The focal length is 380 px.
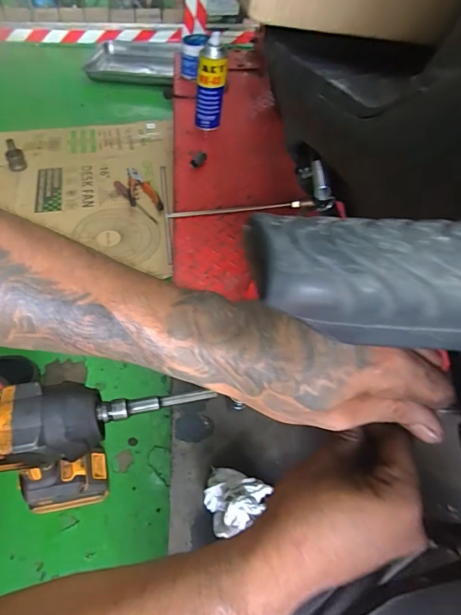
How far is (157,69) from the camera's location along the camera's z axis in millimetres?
1515

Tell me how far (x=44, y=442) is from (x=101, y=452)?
218 millimetres

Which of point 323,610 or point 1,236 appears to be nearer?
point 1,236

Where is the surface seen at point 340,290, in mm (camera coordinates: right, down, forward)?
(21, -4, 85)

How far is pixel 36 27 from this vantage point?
1.470m

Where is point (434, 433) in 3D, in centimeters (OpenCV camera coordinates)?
(10.5, 6.8, 23.1)

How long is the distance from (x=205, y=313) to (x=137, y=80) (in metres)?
1.447

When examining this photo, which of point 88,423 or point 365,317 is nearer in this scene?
point 365,317

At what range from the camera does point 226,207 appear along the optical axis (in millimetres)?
740

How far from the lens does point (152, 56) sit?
1.527 meters

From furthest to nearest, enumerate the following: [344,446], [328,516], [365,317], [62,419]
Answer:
1. [62,419]
2. [344,446]
3. [328,516]
4. [365,317]

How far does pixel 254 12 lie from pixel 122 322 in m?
0.300

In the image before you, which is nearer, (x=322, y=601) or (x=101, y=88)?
(x=322, y=601)

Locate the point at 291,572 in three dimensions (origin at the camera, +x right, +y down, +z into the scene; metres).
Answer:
(0.032, 0.161, 0.242)

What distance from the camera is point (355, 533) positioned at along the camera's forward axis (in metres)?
0.248

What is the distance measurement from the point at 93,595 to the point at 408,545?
193mm

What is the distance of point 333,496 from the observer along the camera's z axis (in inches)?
9.96

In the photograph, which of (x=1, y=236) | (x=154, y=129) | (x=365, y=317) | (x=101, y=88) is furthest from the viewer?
(x=101, y=88)

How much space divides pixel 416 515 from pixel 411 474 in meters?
0.022

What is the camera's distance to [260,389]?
212mm

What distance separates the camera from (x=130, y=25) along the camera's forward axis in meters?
1.506

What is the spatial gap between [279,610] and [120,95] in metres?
1.562

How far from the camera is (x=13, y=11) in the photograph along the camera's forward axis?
1.443m
